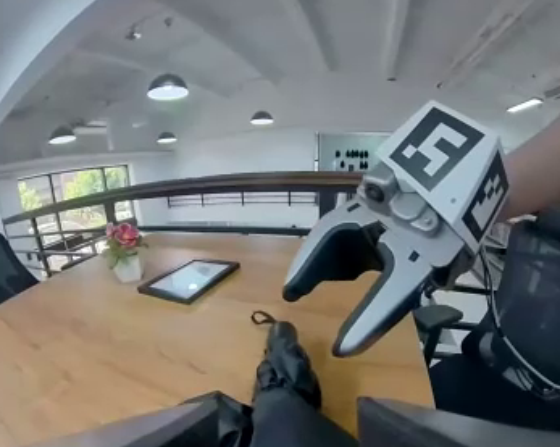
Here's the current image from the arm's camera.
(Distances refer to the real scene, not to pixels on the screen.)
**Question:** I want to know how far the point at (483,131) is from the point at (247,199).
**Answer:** Approximately 6.33 metres

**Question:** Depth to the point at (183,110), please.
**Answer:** Approximately 6.12 metres

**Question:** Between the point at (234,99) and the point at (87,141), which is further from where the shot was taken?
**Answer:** The point at (234,99)

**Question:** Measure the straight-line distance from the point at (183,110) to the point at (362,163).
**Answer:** Approximately 4.87 metres

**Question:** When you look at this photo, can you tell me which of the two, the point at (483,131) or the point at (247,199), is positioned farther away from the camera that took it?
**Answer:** The point at (247,199)

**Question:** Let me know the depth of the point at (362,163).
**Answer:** Approximately 6.59 metres

